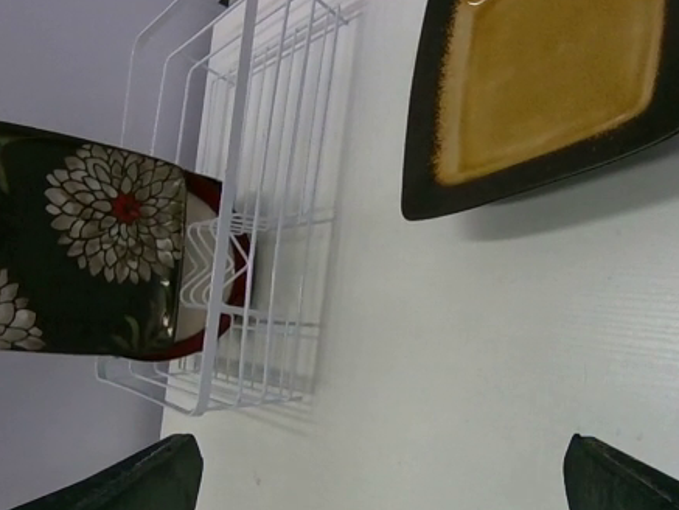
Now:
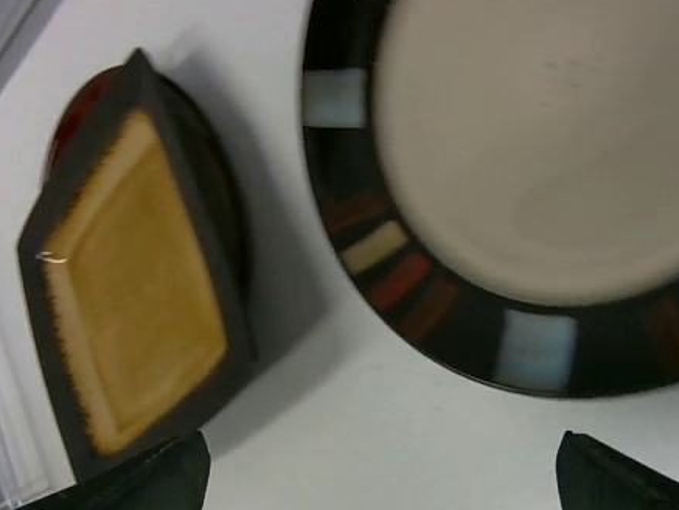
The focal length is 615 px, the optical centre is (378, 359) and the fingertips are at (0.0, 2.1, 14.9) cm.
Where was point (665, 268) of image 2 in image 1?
out of view
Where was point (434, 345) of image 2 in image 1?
out of view
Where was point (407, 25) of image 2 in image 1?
out of view
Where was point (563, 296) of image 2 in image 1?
out of view
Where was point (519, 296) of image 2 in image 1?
out of view
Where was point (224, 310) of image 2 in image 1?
[662, 76]
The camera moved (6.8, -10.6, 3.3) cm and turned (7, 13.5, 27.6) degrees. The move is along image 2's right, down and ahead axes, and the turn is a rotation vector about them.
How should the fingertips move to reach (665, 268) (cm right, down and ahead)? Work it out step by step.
In image 1: out of view, so can't triangulate
Depth ≈ 20.1 cm
Right of the camera = (x - centre x) * depth / focal length = (665 - 378) * 20.1 / 615 = 9.4 cm
Down from the camera = (y - centre y) * depth / focal length = (268 - 359) * 20.1 / 615 = -3.0 cm
Offset = (right, down, depth) - fingertips = (9.4, -3.0, 20.1) - (0.0, 2.1, 14.9) = (9.4, -5.1, 5.2) cm
Between the fingers? no
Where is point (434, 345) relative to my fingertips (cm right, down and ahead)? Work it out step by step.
In image 1: out of view, so can't triangulate
Depth ≈ 24.1 cm
Right of the camera = (x - centre x) * depth / focal length = (434 - 378) * 24.1 / 615 = 2.2 cm
Down from the camera = (y - centre y) * depth / focal length = (345 - 359) * 24.1 / 615 = -0.5 cm
Offset = (right, down, depth) - fingertips = (2.2, -0.5, 24.1) - (0.0, 2.1, 14.9) = (2.2, -2.6, 9.2) cm
Between the fingers? no
